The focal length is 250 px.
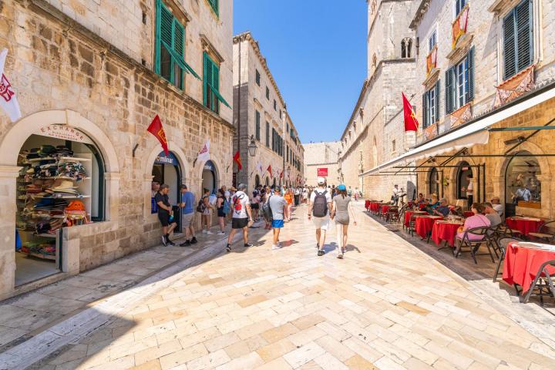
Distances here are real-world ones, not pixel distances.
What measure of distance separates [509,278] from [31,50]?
7.70 m

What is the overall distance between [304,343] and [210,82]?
9.39 meters

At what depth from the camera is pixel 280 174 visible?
81.7 ft

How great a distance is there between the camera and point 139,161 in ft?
19.6

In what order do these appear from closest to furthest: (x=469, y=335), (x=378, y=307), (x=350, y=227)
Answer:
(x=469, y=335), (x=378, y=307), (x=350, y=227)

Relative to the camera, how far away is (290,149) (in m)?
32.8

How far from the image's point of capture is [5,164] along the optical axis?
344 cm

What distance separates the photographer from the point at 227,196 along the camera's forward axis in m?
8.80

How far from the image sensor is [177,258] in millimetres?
5508

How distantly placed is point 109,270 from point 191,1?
327 inches

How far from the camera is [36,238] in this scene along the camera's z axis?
5.22m

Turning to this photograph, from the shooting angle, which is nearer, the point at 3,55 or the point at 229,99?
the point at 3,55

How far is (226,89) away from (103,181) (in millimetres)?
7366

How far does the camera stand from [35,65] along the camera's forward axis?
3807 mm

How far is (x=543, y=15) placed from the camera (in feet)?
20.2

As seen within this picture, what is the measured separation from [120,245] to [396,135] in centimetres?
1649

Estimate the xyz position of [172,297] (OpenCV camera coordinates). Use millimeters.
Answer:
(-1470, 1567, 3561)

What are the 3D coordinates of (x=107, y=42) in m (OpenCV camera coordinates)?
(-3.32, -2.79, 4.98)

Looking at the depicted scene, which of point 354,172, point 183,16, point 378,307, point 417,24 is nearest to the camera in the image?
point 378,307

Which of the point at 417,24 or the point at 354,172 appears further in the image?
the point at 354,172

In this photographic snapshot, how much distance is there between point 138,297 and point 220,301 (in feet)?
3.92

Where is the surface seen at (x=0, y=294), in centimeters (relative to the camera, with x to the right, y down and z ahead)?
(-361, 143, 332)

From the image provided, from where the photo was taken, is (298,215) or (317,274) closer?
(317,274)
